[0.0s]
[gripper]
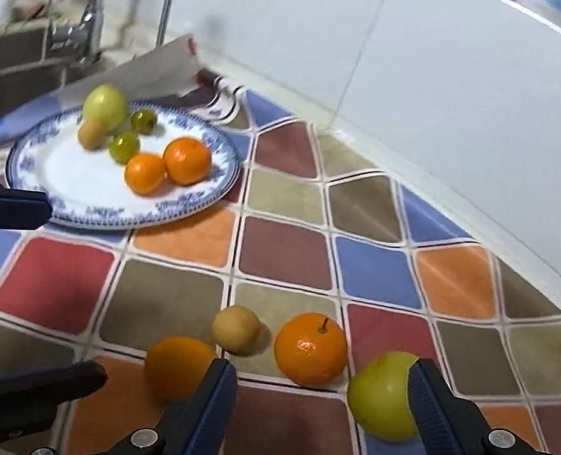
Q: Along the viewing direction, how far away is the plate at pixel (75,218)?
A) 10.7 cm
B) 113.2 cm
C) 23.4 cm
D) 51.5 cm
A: C
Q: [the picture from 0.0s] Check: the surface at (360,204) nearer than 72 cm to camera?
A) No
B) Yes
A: B
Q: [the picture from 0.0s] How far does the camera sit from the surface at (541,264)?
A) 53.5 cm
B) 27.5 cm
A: B
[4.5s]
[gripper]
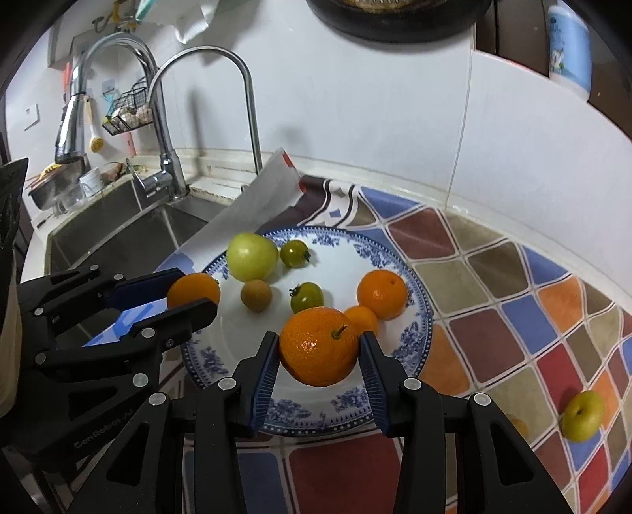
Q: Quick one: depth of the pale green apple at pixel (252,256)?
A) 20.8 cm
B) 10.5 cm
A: A
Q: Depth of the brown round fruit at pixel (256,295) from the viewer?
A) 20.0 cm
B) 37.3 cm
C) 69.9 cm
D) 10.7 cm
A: A
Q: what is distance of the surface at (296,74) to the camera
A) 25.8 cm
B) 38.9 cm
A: A
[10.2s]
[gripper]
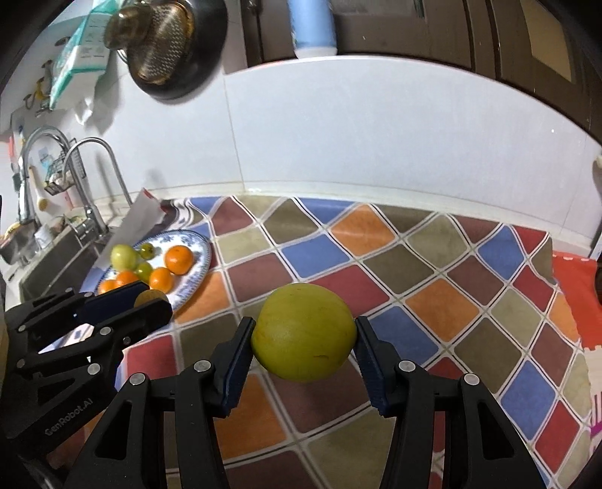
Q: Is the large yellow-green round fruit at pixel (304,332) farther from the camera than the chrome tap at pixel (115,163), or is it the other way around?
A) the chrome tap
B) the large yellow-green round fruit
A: A
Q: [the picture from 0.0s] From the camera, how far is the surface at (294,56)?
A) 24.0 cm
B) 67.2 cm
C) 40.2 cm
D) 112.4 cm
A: C
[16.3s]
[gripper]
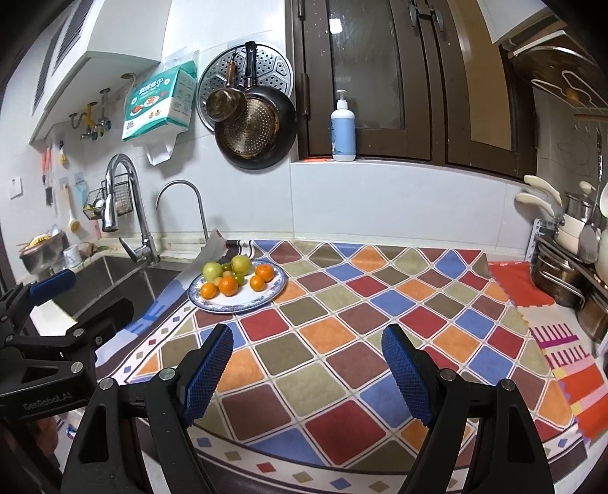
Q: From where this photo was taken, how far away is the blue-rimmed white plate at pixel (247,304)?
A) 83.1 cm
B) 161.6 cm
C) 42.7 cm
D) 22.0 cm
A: C
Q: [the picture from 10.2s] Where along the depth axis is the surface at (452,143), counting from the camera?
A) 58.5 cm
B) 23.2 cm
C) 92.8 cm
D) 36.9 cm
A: B
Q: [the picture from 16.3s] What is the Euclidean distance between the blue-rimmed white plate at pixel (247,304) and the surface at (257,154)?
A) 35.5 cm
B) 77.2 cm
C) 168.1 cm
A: A
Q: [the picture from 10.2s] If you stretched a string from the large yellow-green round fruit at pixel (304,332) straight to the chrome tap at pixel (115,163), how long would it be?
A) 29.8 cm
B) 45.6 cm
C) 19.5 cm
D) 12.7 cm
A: B
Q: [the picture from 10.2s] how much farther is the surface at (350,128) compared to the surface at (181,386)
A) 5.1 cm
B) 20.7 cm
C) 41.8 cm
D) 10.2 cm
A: B
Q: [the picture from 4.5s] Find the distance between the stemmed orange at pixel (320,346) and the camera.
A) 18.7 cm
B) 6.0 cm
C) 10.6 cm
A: C
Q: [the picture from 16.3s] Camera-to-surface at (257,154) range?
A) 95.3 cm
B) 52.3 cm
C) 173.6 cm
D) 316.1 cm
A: B
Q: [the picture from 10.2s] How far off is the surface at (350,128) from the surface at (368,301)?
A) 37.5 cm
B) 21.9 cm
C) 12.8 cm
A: B
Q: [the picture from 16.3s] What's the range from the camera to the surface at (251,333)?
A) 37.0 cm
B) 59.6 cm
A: A
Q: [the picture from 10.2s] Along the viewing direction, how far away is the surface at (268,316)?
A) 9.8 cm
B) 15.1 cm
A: A
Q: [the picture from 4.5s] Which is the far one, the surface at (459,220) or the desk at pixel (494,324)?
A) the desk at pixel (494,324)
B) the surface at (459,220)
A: B
